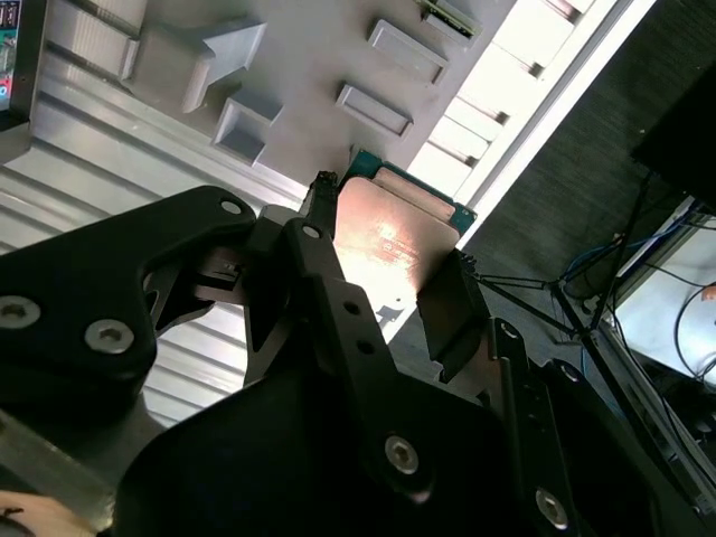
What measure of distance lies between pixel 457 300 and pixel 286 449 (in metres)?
0.09

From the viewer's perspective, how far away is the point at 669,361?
1.40 m

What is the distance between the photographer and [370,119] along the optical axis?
32.7 centimetres

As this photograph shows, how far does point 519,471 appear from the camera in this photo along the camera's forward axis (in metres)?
0.07

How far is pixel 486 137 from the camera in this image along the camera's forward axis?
0.35m

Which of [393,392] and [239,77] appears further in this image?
[239,77]

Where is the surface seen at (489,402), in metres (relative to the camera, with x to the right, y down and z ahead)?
(0.028, 0.029, 0.093)

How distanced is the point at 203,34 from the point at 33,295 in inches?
7.54

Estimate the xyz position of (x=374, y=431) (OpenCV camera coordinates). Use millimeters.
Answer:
(3, 23, 62)

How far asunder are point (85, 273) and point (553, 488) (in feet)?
0.27

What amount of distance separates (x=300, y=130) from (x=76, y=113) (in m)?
0.18

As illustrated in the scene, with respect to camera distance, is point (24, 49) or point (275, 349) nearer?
point (275, 349)

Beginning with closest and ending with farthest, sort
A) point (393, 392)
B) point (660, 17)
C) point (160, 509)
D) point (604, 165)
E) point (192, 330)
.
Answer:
point (160, 509) → point (393, 392) → point (192, 330) → point (660, 17) → point (604, 165)

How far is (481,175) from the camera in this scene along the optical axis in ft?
1.19

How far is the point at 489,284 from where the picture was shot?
4.089ft

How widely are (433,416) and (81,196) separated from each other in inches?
16.06

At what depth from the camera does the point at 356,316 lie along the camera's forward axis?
8.3 centimetres

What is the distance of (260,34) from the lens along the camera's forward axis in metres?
0.31

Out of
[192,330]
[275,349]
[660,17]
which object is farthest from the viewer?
[660,17]

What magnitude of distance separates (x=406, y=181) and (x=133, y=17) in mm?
286

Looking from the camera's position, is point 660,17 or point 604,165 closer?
point 660,17

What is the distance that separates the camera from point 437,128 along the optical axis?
344mm

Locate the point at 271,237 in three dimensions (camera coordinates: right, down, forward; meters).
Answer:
(-0.021, -0.007, 0.108)
